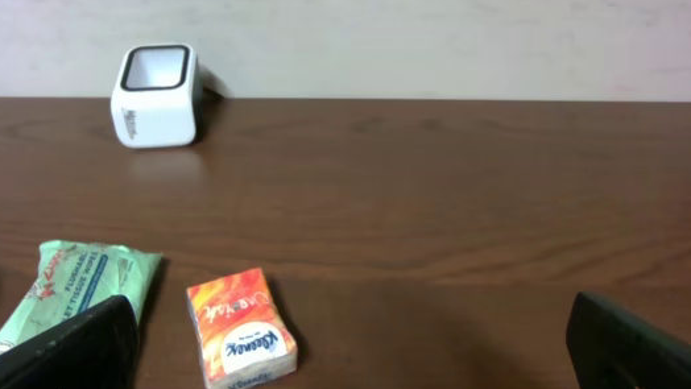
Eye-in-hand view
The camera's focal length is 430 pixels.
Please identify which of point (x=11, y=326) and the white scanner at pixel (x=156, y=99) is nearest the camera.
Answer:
point (x=11, y=326)
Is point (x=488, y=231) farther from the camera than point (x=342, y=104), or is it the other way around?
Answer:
point (x=342, y=104)
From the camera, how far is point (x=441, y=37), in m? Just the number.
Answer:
0.541
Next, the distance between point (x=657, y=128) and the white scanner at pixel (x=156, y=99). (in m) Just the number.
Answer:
0.585
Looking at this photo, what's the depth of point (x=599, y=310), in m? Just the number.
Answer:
0.083
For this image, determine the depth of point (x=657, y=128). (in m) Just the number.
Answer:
0.513
